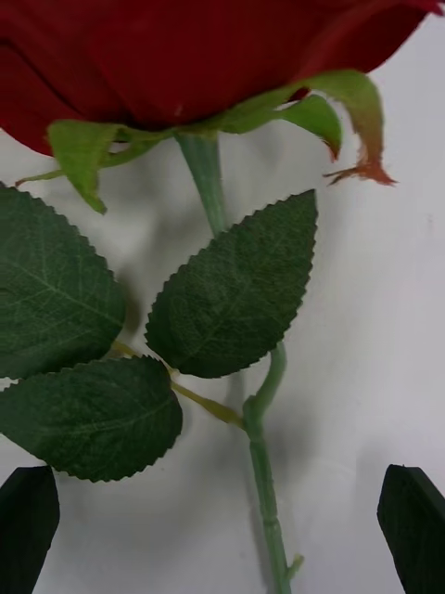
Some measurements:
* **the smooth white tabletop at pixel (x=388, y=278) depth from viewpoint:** 12.4cm.
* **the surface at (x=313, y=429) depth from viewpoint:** 12.6cm.
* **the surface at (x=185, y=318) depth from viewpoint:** 9.2cm.
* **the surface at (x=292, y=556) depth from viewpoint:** 13.2cm.
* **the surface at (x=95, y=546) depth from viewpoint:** 11.7cm.
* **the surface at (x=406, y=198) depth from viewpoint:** 12.1cm.
